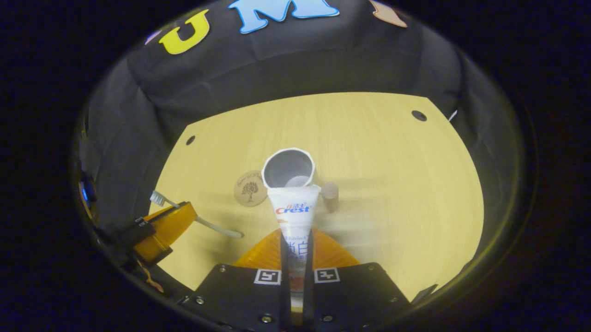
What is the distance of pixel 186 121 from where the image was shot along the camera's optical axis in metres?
0.66

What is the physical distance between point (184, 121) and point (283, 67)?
67.2 cm

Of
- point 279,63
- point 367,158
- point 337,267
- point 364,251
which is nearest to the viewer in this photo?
point 337,267

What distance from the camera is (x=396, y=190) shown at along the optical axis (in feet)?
0.74

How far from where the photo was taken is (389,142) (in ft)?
0.94

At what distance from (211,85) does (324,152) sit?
0.61 meters

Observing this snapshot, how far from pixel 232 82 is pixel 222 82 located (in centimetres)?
5.1

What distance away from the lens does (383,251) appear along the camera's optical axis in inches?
6.93

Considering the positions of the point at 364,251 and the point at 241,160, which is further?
the point at 241,160

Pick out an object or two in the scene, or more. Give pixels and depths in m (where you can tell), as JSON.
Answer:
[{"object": "cup", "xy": [289, 168]}, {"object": "toothpaste", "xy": [294, 210], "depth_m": 0.123}]

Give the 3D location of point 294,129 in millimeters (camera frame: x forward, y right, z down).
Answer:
(361, -5, -114)

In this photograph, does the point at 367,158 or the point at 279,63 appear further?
the point at 279,63

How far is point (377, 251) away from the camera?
18.0cm

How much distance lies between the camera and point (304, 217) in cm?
12.2

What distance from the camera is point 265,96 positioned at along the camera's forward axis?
1.756 ft

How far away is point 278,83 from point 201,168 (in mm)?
441

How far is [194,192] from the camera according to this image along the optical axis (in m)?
0.30

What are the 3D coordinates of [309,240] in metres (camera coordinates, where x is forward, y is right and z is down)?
(0.116, 0.011, 0.071)
